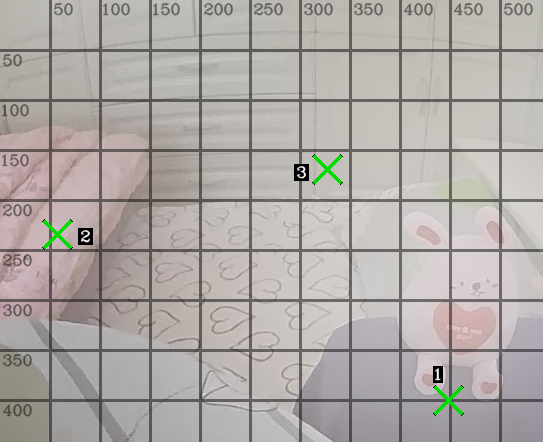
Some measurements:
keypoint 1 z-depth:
0.42m
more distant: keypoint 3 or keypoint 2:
Keypoint 3
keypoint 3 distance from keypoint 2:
1.12m
